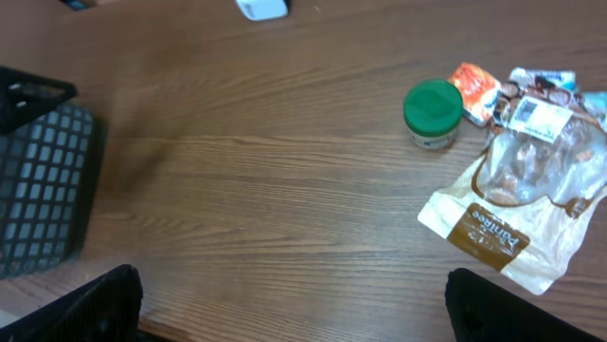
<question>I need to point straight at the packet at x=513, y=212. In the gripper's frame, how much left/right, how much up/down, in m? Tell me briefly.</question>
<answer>It's 0.237 m right and 0.115 m down.</answer>
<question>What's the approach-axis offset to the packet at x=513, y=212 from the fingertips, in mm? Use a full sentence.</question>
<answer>Measured along the approach axis, the fingertips are short of the packet at x=513, y=212 by 222 mm.</answer>
